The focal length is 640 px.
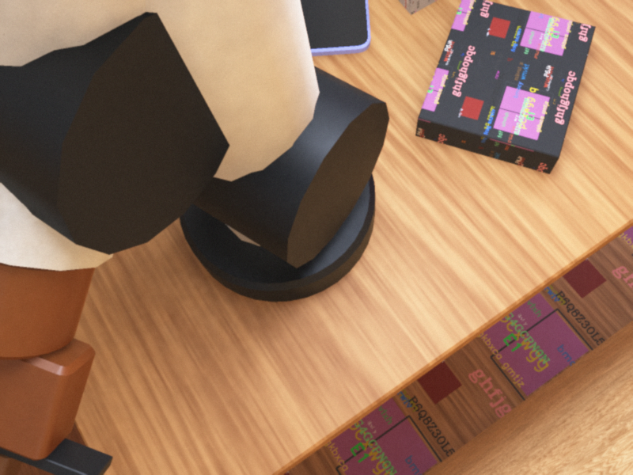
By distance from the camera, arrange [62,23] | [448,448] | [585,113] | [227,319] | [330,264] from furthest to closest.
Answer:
[448,448], [585,113], [227,319], [330,264], [62,23]

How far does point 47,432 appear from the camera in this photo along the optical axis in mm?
270

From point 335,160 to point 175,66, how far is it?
0.395 ft

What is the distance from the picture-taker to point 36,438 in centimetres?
27.0

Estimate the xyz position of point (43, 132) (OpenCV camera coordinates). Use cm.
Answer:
(-8.4, -3.2, 19.6)

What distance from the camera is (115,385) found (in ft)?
1.43

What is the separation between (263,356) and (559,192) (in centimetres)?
24.3

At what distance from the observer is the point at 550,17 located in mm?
486

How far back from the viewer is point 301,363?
0.43m

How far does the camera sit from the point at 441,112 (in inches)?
18.22

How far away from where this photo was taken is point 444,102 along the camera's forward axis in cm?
46.6

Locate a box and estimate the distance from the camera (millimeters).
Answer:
(506,84), 468 millimeters

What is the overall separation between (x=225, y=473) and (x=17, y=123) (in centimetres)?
28.3

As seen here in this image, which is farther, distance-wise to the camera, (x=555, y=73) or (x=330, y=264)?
(x=555, y=73)

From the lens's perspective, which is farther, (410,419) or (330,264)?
(410,419)

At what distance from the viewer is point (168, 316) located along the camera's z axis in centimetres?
45.0

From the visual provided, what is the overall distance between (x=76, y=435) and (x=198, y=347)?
68.3cm

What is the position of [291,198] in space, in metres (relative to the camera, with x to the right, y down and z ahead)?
(-0.012, -0.019, 0.313)
